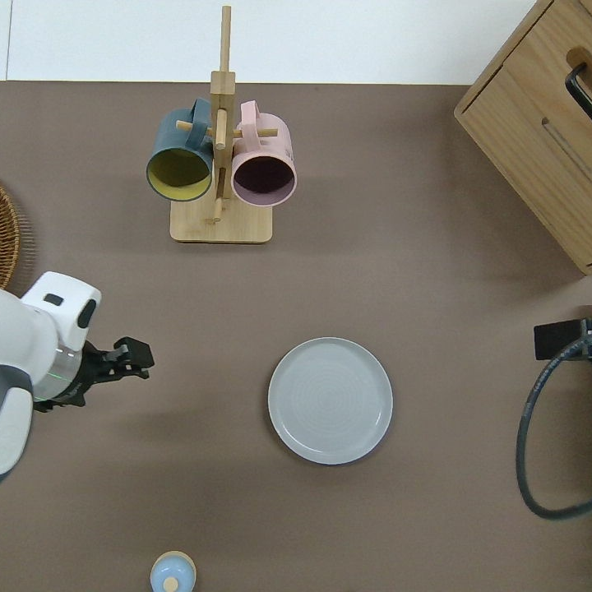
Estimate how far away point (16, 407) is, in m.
0.461
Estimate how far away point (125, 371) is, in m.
0.675
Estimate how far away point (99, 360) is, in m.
0.628
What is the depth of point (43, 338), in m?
0.517
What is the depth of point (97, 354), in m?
0.630
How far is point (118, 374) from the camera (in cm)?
66.8
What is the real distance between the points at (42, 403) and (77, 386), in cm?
9.9
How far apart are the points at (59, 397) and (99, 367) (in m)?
0.057
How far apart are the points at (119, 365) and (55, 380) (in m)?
0.134
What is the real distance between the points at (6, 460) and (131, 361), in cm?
21.3
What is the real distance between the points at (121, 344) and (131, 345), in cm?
1.6
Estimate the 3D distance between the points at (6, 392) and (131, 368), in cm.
23.9
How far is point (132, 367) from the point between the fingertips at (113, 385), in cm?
6.9
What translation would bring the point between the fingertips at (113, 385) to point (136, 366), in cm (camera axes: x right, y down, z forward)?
4.1, -3.1, -5.2
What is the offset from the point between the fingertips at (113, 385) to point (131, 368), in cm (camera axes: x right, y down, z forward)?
3.6, -2.9, -5.8
